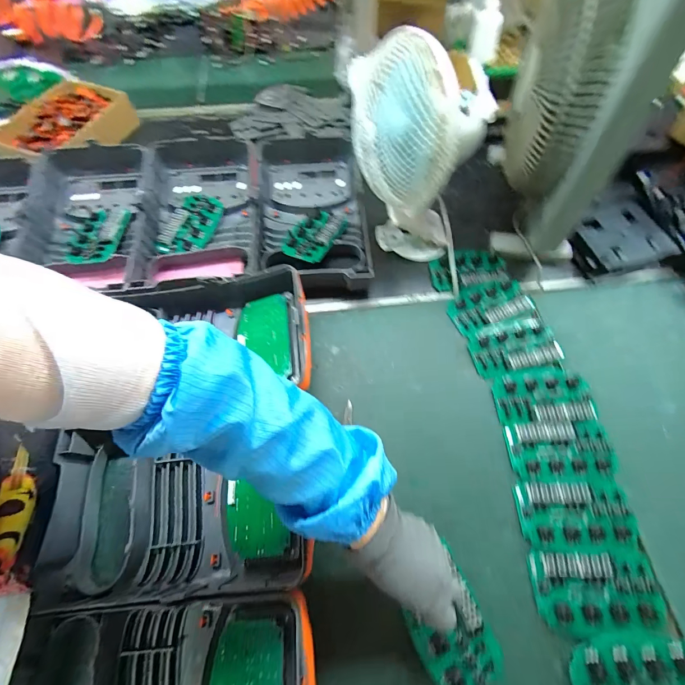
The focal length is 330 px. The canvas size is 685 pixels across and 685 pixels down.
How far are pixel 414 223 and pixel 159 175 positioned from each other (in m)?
0.508

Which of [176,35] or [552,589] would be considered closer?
[552,589]

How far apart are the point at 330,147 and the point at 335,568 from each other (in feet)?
2.366

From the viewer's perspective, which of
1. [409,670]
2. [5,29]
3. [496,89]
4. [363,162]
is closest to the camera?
[409,670]

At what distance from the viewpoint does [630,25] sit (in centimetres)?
35.7

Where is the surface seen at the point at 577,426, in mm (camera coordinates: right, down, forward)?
(341, 121, 474)

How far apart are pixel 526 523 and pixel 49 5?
1709 mm

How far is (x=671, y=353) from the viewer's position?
542 mm

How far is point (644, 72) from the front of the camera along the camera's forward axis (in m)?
0.365

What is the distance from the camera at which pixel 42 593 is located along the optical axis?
402 mm

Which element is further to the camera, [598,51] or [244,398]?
[598,51]

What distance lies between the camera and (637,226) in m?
0.654

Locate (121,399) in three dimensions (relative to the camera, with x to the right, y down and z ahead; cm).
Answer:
(-12.8, 3.3, 19.8)

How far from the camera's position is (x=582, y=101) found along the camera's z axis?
0.419m

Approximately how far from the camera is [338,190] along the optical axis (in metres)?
0.697

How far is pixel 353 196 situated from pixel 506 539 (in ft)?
2.127

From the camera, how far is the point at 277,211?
2.243 ft

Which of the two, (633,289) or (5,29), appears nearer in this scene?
(633,289)

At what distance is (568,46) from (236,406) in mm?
584

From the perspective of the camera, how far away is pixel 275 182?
704mm

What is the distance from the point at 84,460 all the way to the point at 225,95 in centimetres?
96.3

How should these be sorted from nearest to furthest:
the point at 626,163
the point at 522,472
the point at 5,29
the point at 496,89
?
the point at 522,472
the point at 626,163
the point at 496,89
the point at 5,29

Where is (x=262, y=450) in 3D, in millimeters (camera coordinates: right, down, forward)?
(-58, 79, 247)
